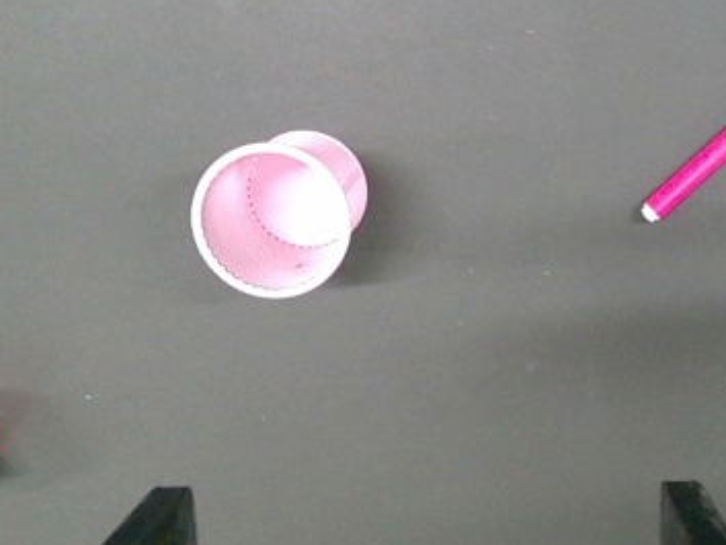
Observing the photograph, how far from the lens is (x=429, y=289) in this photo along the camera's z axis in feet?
1.843

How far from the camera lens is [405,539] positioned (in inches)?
24.41

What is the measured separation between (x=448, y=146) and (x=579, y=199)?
0.318ft

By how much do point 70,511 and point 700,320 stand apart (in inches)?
19.46

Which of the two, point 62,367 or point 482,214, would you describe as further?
point 62,367

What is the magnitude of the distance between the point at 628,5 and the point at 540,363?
0.837 ft

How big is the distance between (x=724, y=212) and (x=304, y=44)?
306 millimetres

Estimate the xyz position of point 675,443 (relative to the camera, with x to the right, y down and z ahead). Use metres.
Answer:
(0.231, 0.128, 0.568)

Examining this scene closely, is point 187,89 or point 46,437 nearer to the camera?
point 187,89

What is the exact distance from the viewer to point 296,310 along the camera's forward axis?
58.0cm

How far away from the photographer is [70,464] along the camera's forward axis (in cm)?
63.9

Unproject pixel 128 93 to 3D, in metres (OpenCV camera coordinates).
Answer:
(-0.154, -0.120, 0.552)

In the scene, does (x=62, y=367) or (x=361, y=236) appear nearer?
(x=361, y=236)

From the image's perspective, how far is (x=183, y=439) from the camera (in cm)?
62.1

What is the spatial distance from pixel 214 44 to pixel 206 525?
0.360 metres

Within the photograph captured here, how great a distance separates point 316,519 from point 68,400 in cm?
20.3

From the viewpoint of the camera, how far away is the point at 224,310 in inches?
23.13

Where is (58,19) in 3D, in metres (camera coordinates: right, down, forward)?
(-0.197, -0.166, 0.545)

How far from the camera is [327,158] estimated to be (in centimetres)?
49.8

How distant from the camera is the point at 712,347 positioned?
1.784ft

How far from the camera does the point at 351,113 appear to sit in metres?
0.535
